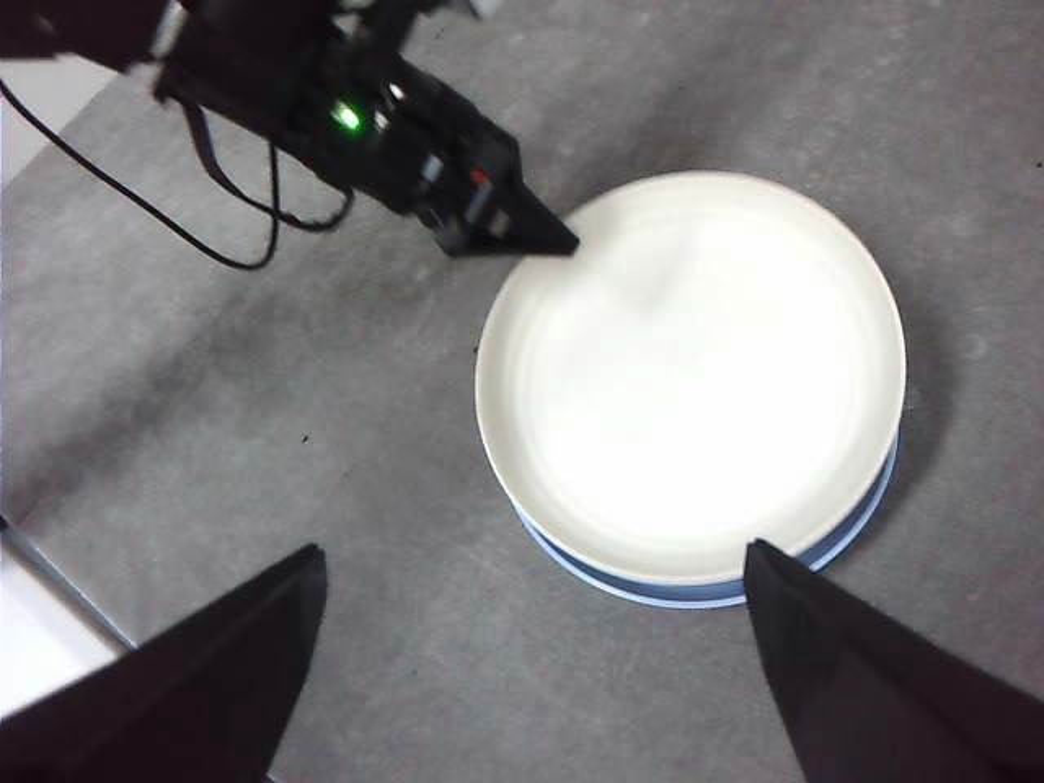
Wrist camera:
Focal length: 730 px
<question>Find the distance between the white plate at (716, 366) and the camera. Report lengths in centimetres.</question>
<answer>Around 37.6 centimetres.</answer>
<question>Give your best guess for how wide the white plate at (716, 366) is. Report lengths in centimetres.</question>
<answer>Probably around 20.3 centimetres.</answer>
